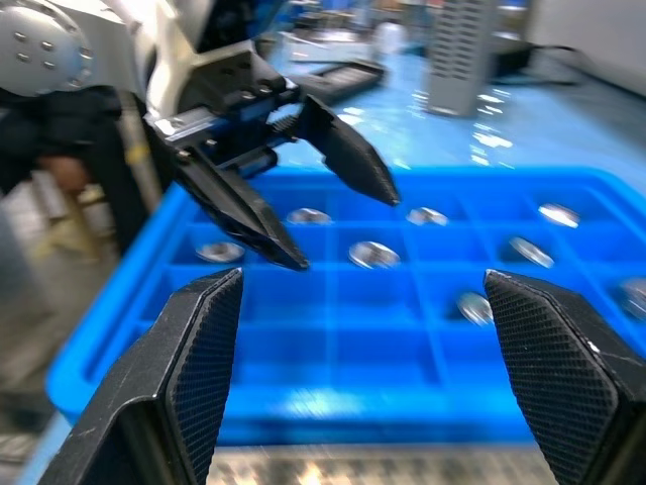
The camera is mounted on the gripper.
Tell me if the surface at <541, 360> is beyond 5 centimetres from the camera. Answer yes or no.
yes
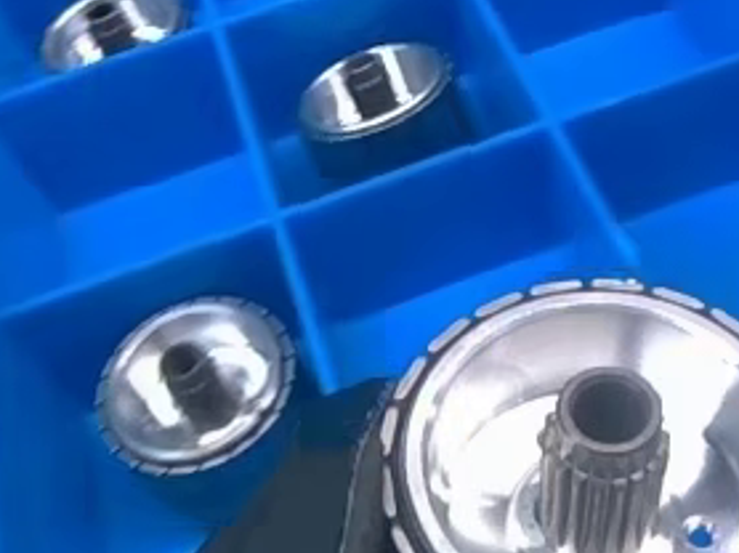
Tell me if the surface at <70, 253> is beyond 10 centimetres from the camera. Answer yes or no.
yes
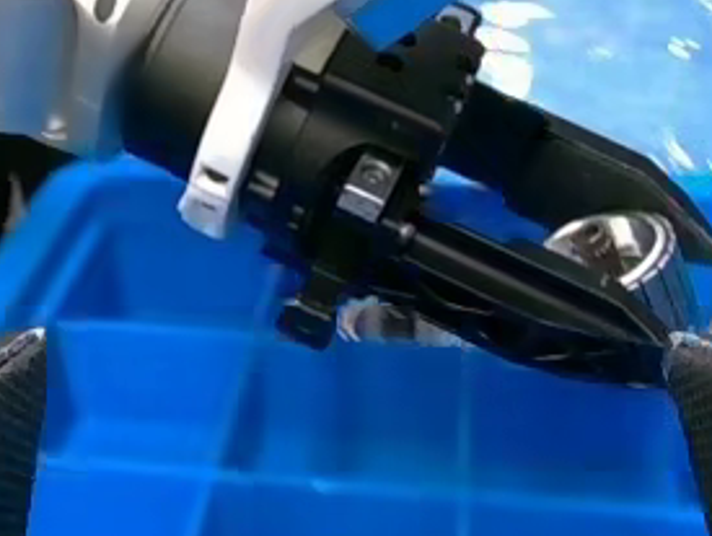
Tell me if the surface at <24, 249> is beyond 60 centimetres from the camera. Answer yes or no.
no
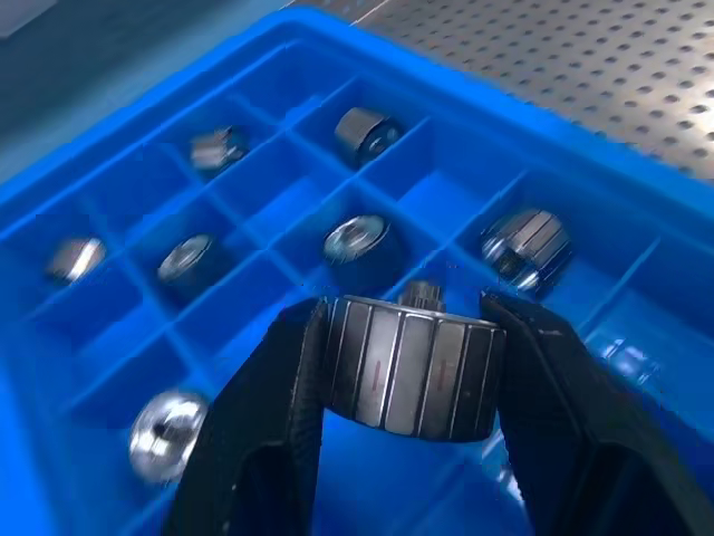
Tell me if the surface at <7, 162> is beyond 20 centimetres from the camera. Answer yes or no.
yes
